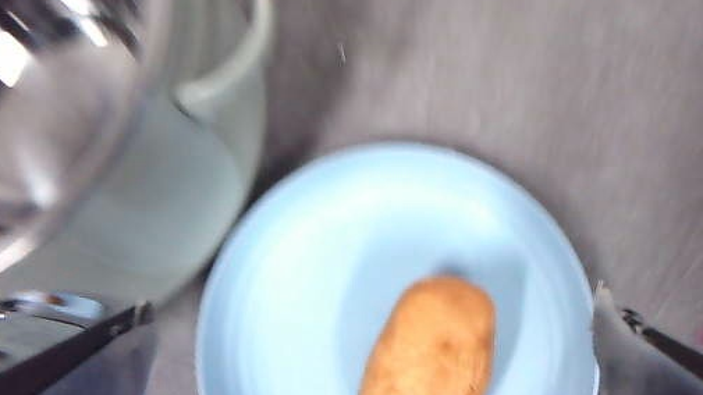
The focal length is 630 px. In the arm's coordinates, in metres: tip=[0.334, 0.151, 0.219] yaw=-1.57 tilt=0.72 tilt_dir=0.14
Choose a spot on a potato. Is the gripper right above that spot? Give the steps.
Potato: at (429, 366)
Spot straight below the gripper: (418, 373)
Error right in the image ≈ 0.005 m
Error up in the image ≈ 0.003 m
Image right, in the arm's axes = (cos(yaw), sin(yaw)) = (cos(-1.57), sin(-1.57)) = (0.001, -1.000)
Image up, in the arm's axes = (-sin(yaw), cos(yaw)) = (1.000, 0.001)
Move = error right × image right + error up × image up = 0.005 × (0.001, -1.000) + 0.003 × (1.000, 0.001) = (0.003, -0.005) m
Target = tip + move = (0.334, 0.151) + (0.003, -0.005) = (0.337, 0.146) m
Length of the move = √(0.003² + (-0.005)²) = 0.006 m
Lined up (within 0.02 m)? 0.006 < 0.02, so yes
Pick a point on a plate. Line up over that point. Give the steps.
Plate: at (311, 273)
Spot straight below the gripper: (418, 373)
Error right in the image ≈ -0.061 m
Error up in the image ≈ 0.057 m
Image right, in the arm's axes = (cos(yaw), sin(yaw)) = (cos(-1.57), sin(-1.57)) = (0.001, -1.000)
Image up, in the arm's axes = (-sin(yaw), cos(yaw)) = (1.000, 0.001)
Move = error right × image right + error up × image up = -0.061 × (0.001, -1.000) + 0.057 × (1.000, 0.001) = (0.057, 0.061) m
Target = tip + move = (0.334, 0.151) + (0.057, 0.061) = (0.391, 0.212) m
Length of the move = √(0.057² + 0.061²) = 0.083 m
Lined up before the move (within 0.02 m)? 0.083 ≥ 0.02, so no
